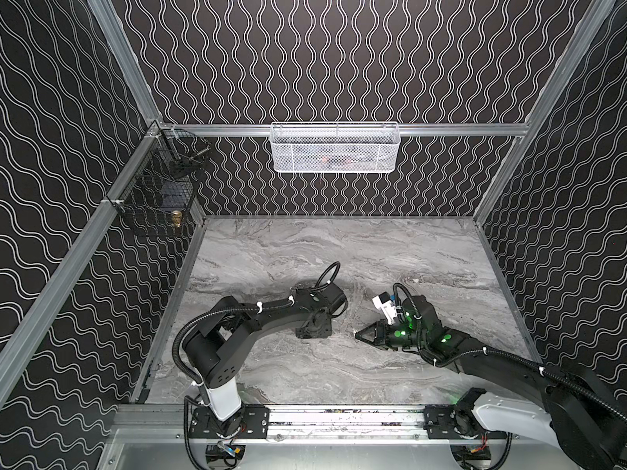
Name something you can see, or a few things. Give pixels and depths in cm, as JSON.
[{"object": "brass padlock in basket", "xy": [176, 214], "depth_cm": 82.2}, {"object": "aluminium base rail", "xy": [320, 422], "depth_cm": 77.1}]
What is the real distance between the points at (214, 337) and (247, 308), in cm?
7.1
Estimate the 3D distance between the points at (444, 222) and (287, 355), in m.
0.813
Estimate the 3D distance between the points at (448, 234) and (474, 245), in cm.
10.4
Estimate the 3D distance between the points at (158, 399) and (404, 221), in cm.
103.2
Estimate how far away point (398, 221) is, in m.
1.219
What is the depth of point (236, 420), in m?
0.654
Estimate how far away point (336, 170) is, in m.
0.928
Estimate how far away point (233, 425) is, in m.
0.659
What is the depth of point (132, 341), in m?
0.833
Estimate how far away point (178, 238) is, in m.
1.105
